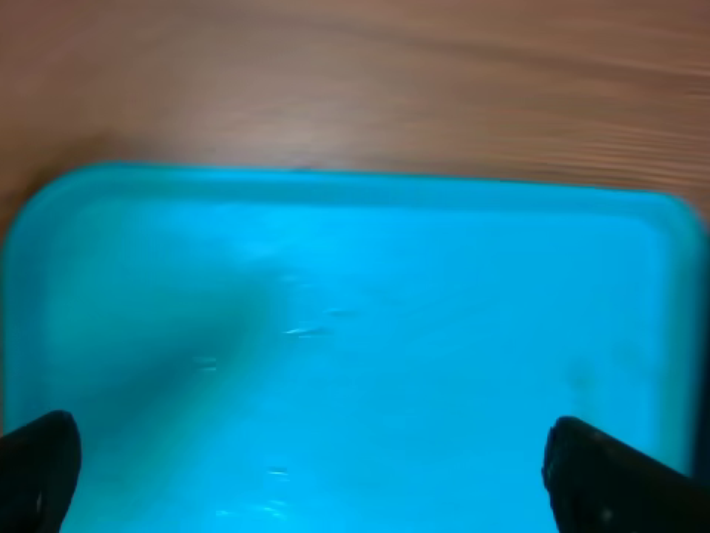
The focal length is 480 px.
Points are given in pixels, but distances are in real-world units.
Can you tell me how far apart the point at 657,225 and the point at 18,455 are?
36.8 centimetres

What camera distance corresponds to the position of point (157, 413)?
22.7 cm

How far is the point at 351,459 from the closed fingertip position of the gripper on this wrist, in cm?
19.0

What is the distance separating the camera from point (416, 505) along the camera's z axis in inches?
11.34

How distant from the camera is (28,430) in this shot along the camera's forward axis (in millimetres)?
77

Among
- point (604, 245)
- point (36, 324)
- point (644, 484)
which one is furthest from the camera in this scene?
point (604, 245)

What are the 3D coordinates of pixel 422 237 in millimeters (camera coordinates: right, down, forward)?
(37, -16, 274)

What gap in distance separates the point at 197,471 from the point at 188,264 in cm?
10.6

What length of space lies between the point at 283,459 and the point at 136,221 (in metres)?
0.145

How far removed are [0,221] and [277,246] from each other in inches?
4.90

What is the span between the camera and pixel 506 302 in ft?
0.980

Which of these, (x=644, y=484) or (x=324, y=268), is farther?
(x=324, y=268)

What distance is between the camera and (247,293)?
23.9 cm

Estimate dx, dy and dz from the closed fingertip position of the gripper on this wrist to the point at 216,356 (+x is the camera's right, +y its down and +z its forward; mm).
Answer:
(-60, 11, 141)

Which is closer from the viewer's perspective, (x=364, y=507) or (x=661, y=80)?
(x=364, y=507)

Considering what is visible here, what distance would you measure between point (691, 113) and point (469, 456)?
277 mm

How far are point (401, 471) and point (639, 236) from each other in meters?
0.219

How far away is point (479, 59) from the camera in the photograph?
27.9 centimetres

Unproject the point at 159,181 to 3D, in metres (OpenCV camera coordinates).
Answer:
(-0.091, -0.039, 0.215)

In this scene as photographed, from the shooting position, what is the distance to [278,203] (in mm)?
241

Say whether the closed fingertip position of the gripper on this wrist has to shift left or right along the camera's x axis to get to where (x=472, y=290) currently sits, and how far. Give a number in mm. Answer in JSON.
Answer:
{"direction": "right", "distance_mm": 77}

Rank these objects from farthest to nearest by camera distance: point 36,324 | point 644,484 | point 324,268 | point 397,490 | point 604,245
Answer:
1. point 604,245
2. point 397,490
3. point 324,268
4. point 36,324
5. point 644,484

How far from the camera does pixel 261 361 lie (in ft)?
0.803

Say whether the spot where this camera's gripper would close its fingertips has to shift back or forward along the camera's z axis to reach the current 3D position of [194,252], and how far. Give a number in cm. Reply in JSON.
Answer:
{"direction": "forward", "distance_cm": 13.3}

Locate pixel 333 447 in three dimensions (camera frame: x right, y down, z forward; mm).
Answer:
(-12, 100, 265)

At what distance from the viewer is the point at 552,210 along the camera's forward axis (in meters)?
0.304
